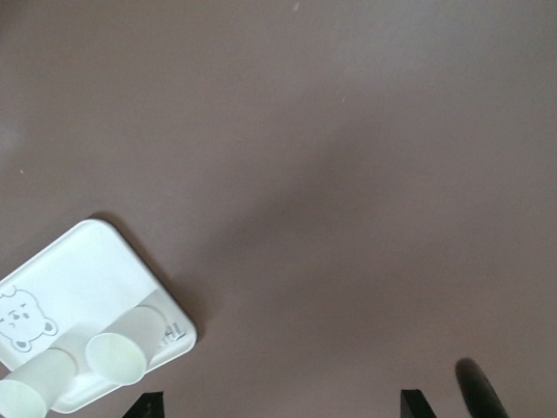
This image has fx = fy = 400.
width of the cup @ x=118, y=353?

about 2.7 in

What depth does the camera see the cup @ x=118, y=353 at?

about 18.7 in

